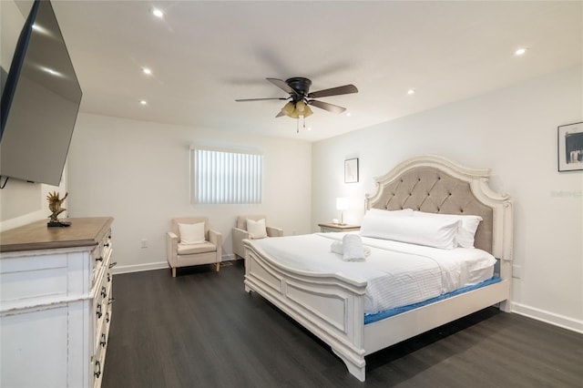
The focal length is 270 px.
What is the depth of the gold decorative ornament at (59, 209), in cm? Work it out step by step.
Edge pixels: (57, 192), (58, 227)
True size ≈ 24.2 cm
Size in the image = √((58 − 57)² + (227 − 192)²) = 35 px
Depth = focal length × true size ÷ size in the image = 270 × 24.2 ÷ 35 = 186.7 cm
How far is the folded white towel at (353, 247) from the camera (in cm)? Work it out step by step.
Edge pixels: (353, 234), (353, 261)
True size ≈ 25.1 cm
Size in the image = 261 − 234 = 27 px
Depth = focal length × true size ÷ size in the image = 270 × 25.1 ÷ 27 = 251.0 cm
